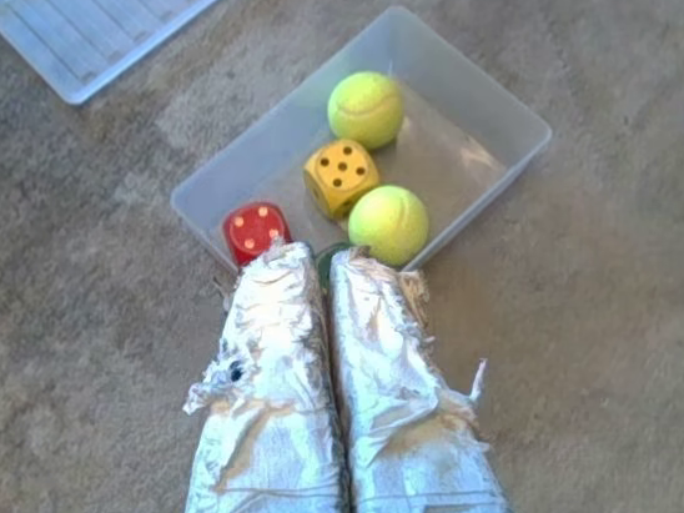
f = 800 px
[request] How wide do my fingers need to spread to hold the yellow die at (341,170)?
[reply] Roughly 6.0 cm.
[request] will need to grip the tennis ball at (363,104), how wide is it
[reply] Roughly 6.3 cm.
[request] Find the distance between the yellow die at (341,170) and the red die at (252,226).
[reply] Roughly 9.0 cm.
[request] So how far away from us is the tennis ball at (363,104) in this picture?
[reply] Roughly 68.0 cm.
